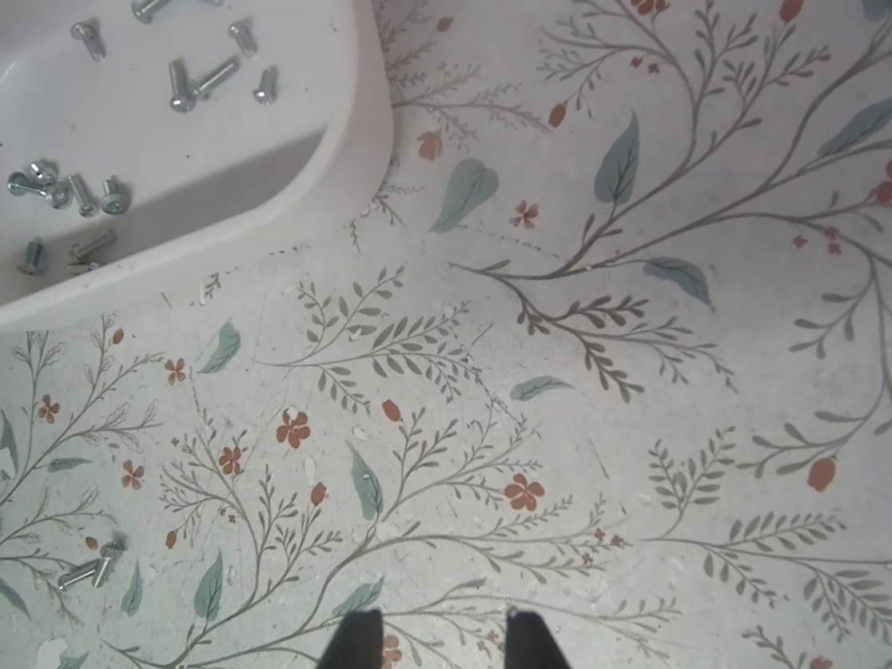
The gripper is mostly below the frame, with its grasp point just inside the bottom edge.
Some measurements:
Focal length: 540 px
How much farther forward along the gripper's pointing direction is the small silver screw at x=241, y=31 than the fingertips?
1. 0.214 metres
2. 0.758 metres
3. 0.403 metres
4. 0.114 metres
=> 1
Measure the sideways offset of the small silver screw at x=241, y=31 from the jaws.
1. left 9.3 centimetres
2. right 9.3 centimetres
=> 1
